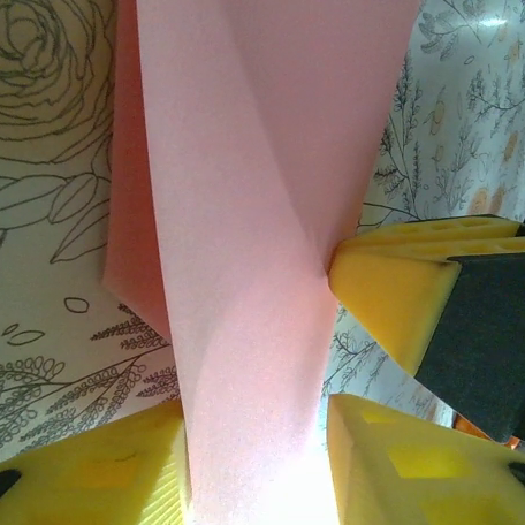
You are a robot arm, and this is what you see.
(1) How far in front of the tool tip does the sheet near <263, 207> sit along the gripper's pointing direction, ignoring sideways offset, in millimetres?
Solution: 41
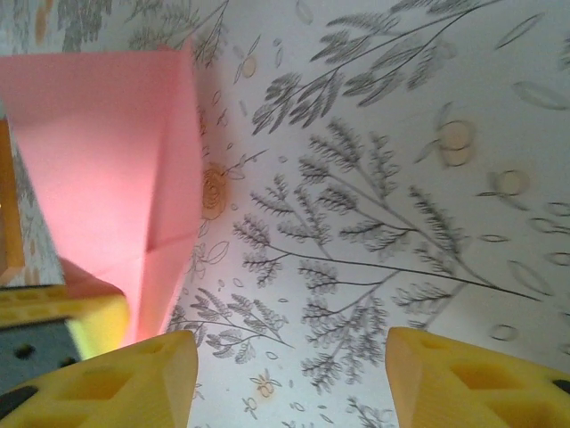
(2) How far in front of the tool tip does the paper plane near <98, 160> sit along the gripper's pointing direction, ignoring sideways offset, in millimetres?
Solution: 92
